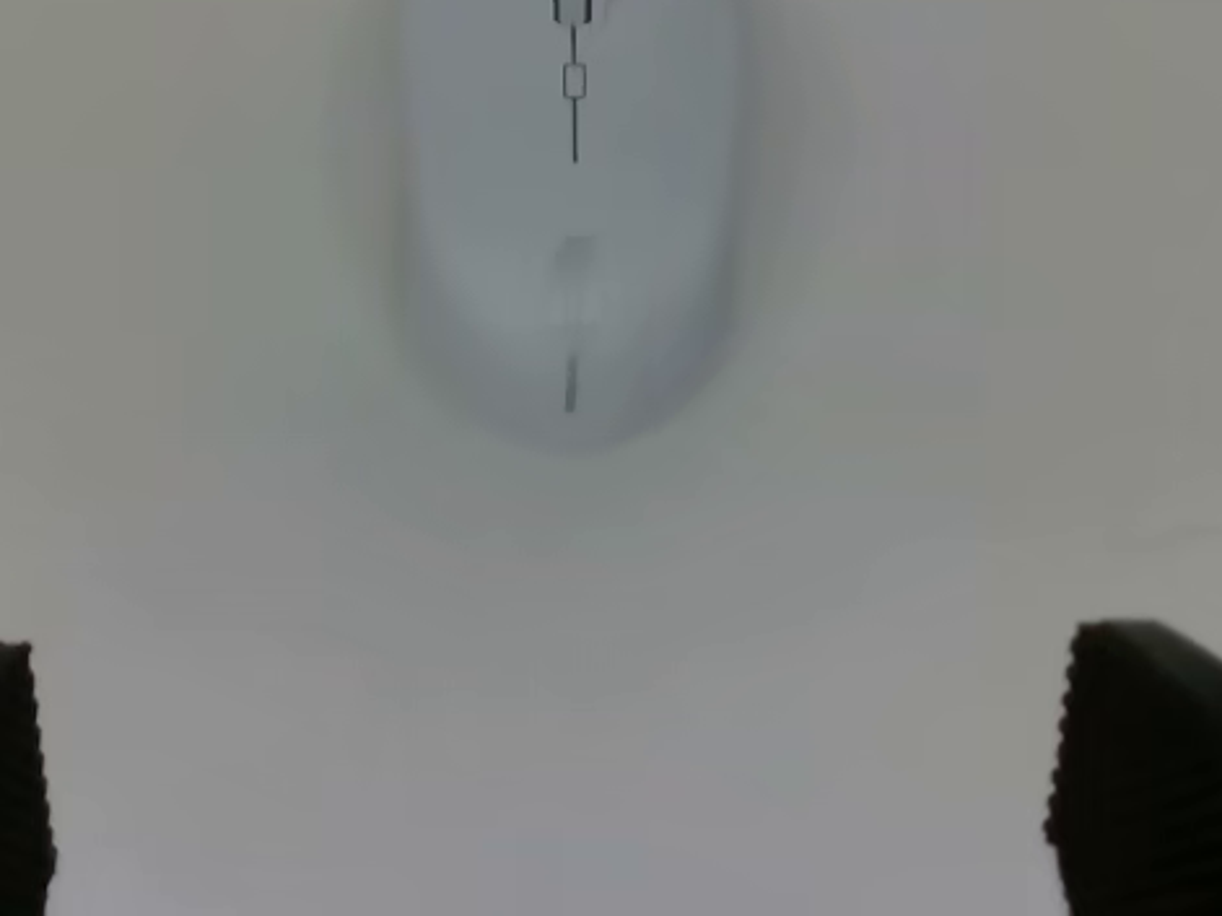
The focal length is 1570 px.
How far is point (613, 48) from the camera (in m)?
0.279
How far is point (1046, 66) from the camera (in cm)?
28.7
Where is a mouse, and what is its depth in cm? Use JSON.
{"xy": [566, 154], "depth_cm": 27.8}
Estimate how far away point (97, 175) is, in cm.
27.7
